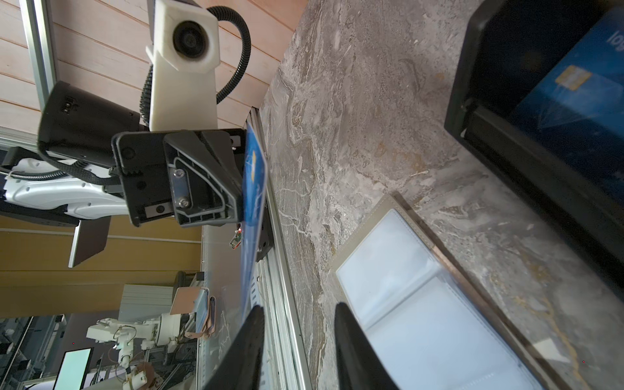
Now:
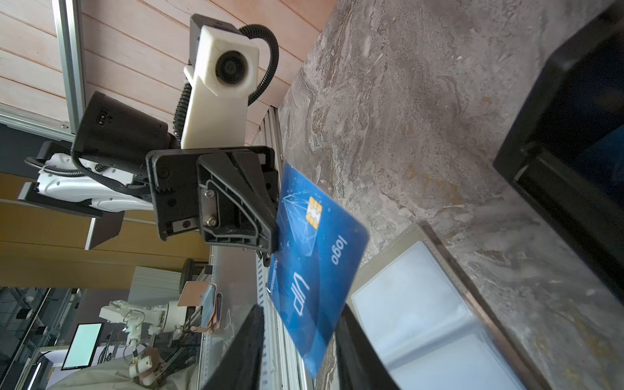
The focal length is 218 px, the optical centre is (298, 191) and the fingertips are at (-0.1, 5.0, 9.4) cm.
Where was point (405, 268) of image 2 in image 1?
[380, 236]
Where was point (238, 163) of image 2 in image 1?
[205, 139]
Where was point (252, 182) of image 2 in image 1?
[219, 157]
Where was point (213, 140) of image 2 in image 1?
[183, 122]
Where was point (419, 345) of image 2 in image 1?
[397, 302]
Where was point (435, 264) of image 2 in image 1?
[405, 226]
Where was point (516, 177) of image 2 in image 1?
[462, 134]
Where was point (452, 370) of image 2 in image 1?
[425, 317]
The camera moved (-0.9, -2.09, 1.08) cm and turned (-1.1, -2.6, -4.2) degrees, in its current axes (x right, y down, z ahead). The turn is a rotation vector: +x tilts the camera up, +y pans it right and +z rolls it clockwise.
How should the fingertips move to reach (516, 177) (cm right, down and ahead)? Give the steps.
In image 1: (462, 134)
Lens distortion: small, but non-square pixels can throw off triangulation
Estimated depth ≈ 11.8 cm
Right of the camera = (x - centre x) × depth / focal length = (516 - 298) × 11.8 / 218 = 11.8 cm
Down from the camera = (y - centre y) × depth / focal length = (177 - 191) × 11.8 / 218 = -0.8 cm
Offset = (right, down, depth) - fingertips = (11.8, -0.8, 11.8) - (-0.1, 5.0, 9.4) = (11.9, -5.8, 2.4) cm
Would closing now pinch that exact spot? no
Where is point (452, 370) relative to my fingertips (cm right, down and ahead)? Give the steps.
In image 1: (425, 317)
Lens distortion: small
Without the rotation = (425, 317) rotated by (1.1, 2.6, 4.2) degrees = (427, 324)
Shift in y = 324 - 370 = -46 px
Pixels from centre = 324 - 191 = 133 px
Depth = (focal length × move down - pixels from centre × move ahead) / shift = (218 × (-2.09) - 133 × 1.08) / (-46) = (-455.62 - 143.64) / (-46) = -599.26 / (-46) = 13.0 cm
Right of the camera ≈ 9.3 cm
Down from the camera ≈ 10.0 cm
Offset = (right, down, depth) - fingertips = (9.3, 10.0, 13.0) - (-0.1, 5.0, 9.4) = (9.4, 5.0, 3.6) cm
Would closing now pinch that exact spot? no
